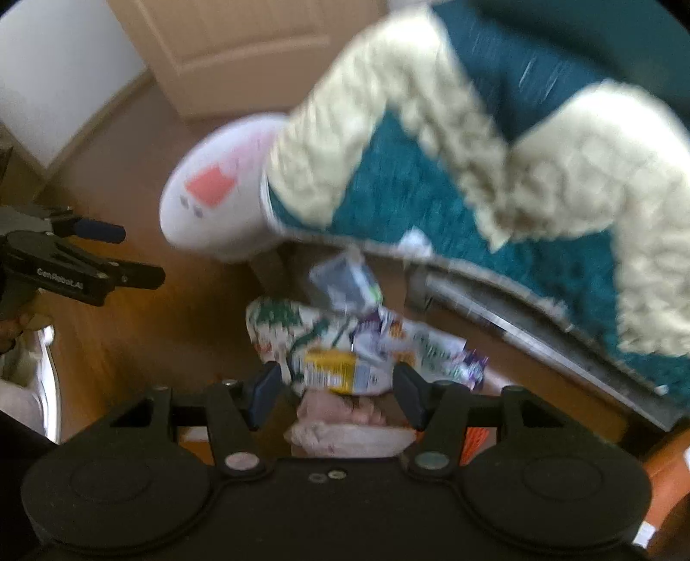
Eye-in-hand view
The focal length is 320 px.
Operator: the depth at the grey-blue pack located at (345, 285)?
Robot: Roughly 18.3 in.
Operator: What's the distance from my viewpoint to the yellow packet located at (337, 371)?
Robot: Roughly 15.6 in.
Operator: Depth of the white round stool located at (216, 203) from the viewer?
Robot: Roughly 16.5 in.
